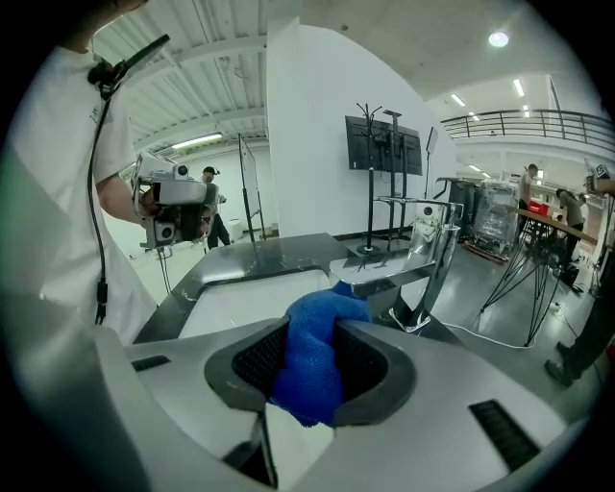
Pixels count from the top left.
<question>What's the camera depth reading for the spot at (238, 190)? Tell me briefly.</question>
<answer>It's about 3.580 meters away.</answer>
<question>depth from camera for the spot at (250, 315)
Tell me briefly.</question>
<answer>Depth: 0.230 meters.</answer>
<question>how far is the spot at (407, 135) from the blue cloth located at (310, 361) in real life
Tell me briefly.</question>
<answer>Close to 2.504 meters.</answer>
